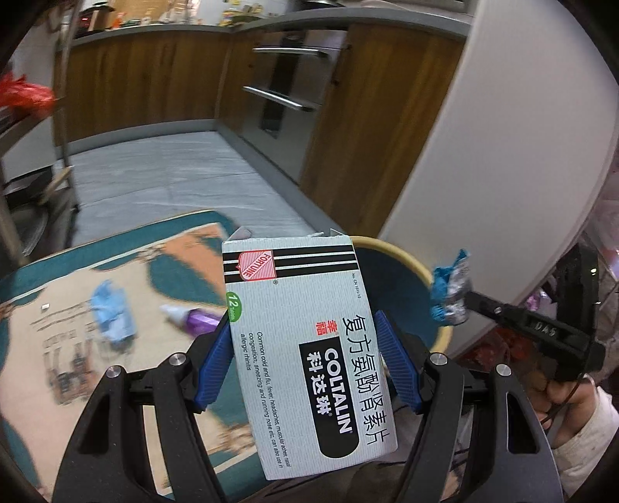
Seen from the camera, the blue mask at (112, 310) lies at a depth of 0.21 meters.
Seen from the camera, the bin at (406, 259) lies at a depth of 0.43 meters.
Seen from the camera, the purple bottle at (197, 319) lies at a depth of 0.24 meters.
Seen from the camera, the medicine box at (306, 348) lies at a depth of 0.10 meters.
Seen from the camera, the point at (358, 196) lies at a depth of 0.65 meters.
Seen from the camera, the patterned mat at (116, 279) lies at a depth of 0.26 meters.
